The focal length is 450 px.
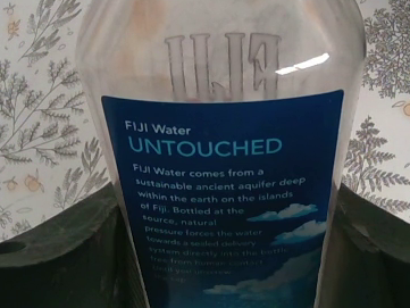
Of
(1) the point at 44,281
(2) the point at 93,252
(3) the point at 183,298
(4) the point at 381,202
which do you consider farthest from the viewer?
(4) the point at 381,202

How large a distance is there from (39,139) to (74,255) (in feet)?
1.05

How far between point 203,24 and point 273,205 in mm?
36

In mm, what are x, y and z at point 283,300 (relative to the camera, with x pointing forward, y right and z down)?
(105, 18, 34)

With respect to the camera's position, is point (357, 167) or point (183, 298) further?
point (357, 167)

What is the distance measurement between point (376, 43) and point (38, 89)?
10.58 inches

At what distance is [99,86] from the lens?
7.8cm

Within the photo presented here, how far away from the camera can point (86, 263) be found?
0.244 ft

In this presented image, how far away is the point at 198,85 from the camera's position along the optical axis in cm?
7.2

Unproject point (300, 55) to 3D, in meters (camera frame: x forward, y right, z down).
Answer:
(0.071, 0.016, -0.016)

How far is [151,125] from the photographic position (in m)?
0.08

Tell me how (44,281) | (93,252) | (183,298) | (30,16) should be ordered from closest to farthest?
(44,281), (93,252), (183,298), (30,16)

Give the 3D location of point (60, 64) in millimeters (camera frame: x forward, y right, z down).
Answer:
(363, -117, -74)

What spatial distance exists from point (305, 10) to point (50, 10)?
33.8 centimetres

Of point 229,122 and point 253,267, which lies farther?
point 253,267

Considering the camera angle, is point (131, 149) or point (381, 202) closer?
point (131, 149)

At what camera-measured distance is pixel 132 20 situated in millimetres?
74

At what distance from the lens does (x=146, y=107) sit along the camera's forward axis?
7.4 centimetres

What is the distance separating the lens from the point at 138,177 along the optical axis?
8.4cm

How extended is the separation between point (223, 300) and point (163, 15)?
0.216 feet

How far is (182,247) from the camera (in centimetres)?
9.4

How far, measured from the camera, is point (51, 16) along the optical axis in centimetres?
36.3

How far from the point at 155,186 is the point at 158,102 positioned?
0.72 inches
